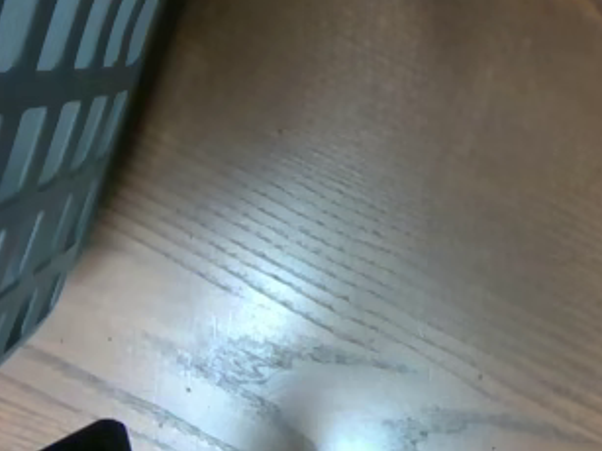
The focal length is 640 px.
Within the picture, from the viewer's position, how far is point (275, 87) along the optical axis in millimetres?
288

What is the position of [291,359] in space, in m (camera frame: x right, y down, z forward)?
(-0.003, 0.065, 0.316)

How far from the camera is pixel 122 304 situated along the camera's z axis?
0.32m

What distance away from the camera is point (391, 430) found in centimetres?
31.6

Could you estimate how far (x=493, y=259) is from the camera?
28.8cm

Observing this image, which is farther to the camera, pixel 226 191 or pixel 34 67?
pixel 226 191

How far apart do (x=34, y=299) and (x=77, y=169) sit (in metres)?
0.05

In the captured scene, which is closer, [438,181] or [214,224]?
[438,181]

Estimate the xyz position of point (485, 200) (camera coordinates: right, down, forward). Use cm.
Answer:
(8.5, -1.1, 28.3)

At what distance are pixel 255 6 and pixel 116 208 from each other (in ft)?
0.36

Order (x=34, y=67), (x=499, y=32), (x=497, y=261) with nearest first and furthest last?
(x=34, y=67) < (x=499, y=32) < (x=497, y=261)

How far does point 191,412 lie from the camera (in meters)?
0.33

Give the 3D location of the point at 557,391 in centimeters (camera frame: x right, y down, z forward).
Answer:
(12.6, 8.2, 29.7)

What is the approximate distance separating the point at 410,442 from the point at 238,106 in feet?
0.60

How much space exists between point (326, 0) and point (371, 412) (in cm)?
19.5

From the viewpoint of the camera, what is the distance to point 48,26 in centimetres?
16.6

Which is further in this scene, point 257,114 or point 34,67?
point 257,114

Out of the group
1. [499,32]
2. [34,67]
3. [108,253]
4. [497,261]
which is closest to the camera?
[34,67]

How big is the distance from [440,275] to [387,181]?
0.167 ft

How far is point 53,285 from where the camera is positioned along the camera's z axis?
0.27 m

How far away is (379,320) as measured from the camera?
30.4 cm

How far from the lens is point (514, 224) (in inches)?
11.14

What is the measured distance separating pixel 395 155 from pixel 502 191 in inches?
2.04
